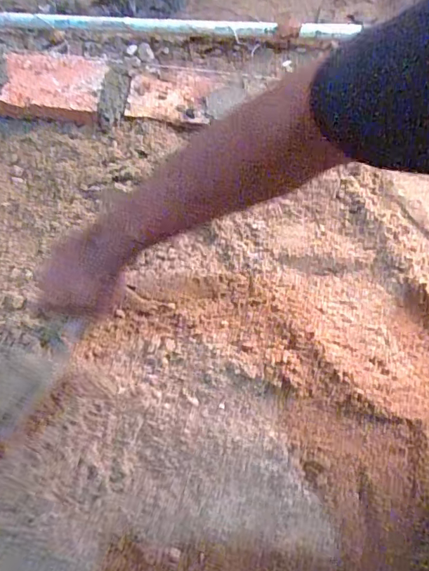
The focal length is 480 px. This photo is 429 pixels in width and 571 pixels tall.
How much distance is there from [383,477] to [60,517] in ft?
1.21

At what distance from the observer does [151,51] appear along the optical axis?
0.93 metres

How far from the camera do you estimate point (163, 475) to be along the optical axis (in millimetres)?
551

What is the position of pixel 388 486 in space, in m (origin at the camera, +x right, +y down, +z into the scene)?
(0.201, 0.233, 0.553)

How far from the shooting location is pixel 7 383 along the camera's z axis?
0.57 m

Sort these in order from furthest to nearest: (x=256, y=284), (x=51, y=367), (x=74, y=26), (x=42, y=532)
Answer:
(x=74, y=26), (x=256, y=284), (x=51, y=367), (x=42, y=532)

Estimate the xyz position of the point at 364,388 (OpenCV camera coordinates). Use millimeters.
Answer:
(182, 126, 583)

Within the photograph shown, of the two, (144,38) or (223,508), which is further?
(144,38)

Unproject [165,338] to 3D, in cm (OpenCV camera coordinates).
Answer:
(-6.4, 6.9, 61.6)

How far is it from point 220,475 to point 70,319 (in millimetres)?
268

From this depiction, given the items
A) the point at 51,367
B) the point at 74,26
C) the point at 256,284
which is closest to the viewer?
the point at 51,367

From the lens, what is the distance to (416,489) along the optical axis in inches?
21.70

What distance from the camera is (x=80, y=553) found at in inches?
20.42

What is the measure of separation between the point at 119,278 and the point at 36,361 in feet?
0.49

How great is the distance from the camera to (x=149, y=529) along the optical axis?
1.728 ft

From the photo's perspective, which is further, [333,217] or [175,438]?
[333,217]

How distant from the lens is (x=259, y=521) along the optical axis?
536mm

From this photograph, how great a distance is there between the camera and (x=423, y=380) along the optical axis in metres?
0.60

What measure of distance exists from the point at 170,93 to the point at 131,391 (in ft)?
1.54

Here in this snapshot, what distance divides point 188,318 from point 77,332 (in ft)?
0.47

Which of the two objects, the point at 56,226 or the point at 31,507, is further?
the point at 56,226

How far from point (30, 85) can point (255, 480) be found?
678 millimetres

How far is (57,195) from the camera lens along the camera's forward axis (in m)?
0.71
